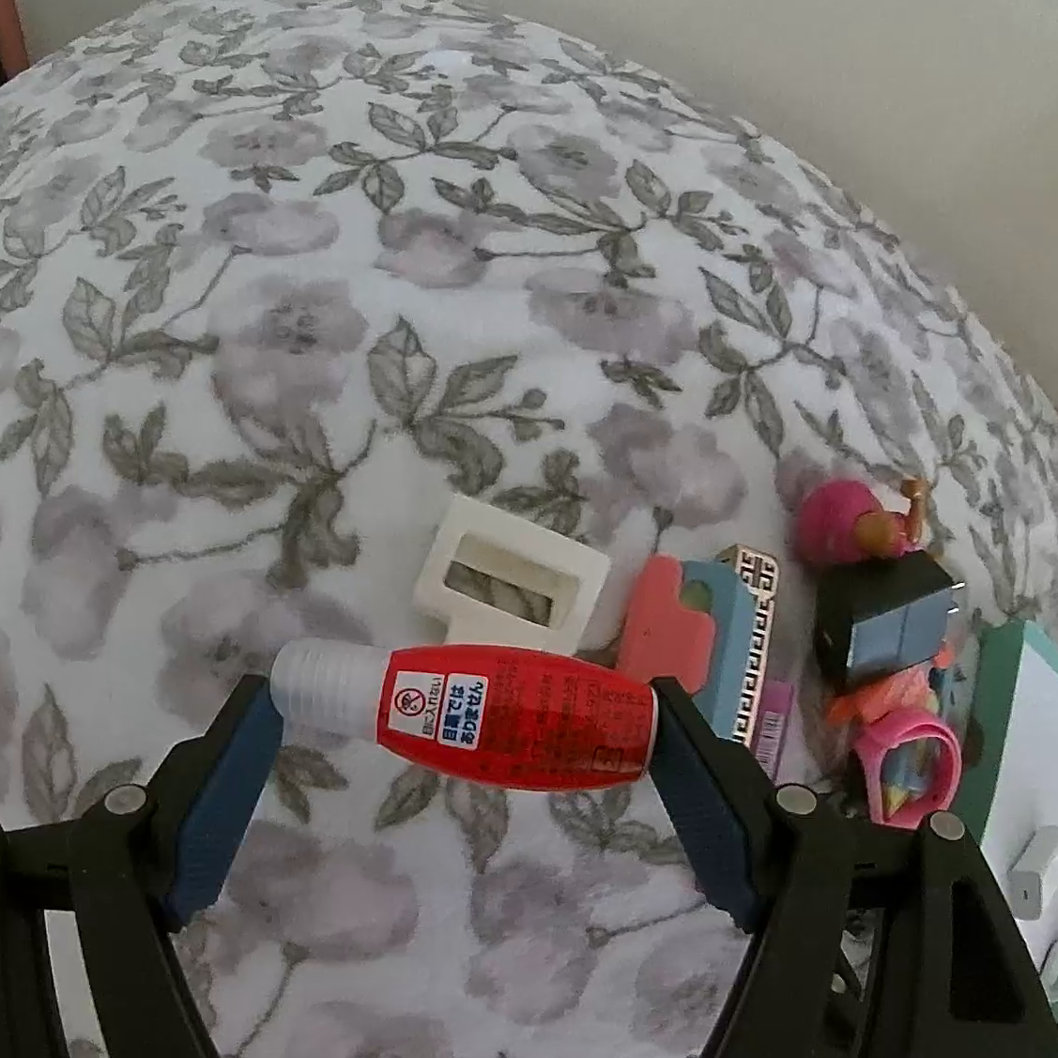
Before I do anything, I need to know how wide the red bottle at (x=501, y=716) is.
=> 2.5 cm
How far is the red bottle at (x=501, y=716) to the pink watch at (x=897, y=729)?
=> 16.7 cm
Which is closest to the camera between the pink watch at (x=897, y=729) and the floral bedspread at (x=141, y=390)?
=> the pink watch
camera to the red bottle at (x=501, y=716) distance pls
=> 9.9 cm
